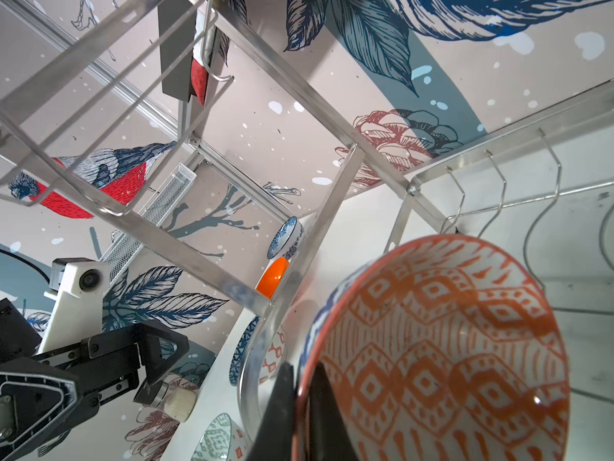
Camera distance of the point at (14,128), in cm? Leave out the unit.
12.8
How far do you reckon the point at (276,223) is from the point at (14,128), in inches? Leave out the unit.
30.9
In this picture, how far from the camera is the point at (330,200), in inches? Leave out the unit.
8.4
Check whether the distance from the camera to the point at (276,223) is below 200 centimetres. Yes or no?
yes
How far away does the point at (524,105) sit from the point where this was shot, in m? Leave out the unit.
0.319
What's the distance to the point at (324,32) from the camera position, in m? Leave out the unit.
0.376
